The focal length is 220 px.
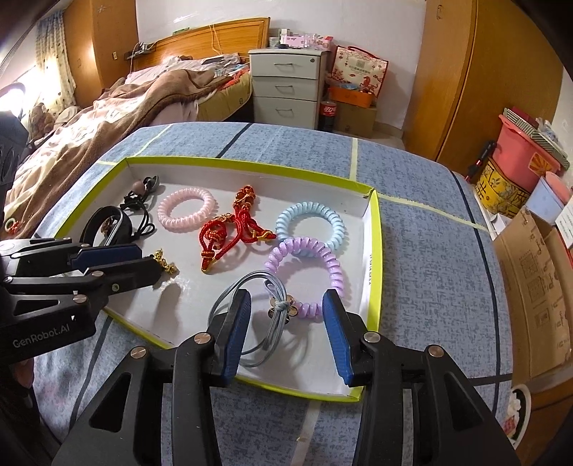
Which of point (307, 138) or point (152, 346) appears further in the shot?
point (307, 138)

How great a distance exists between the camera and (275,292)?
0.12 meters

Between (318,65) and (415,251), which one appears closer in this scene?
(415,251)

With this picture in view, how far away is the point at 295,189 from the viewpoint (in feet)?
0.60

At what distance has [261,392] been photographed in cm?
10.3

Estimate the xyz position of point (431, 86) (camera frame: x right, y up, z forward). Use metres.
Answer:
(0.752, 0.794, 0.735)

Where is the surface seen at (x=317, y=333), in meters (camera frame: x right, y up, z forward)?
(0.019, -0.056, 0.125)

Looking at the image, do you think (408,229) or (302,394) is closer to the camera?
(302,394)

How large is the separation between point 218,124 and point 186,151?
0.08m

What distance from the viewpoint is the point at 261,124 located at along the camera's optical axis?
29.6cm

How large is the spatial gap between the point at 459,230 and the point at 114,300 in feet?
1.06

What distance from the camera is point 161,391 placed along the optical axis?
6.0 cm

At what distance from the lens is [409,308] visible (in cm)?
13.3

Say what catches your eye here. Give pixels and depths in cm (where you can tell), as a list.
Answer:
- purple spiral tie (304, 265)
- blue spiral tie (311, 223)
- flower charm (280, 305): 11.2 cm
- bed (125, 118): 54.9 cm

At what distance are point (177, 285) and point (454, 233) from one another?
253 mm

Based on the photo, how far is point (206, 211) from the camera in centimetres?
17.5

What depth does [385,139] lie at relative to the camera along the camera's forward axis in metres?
1.36

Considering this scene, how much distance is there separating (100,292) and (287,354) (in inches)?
4.32
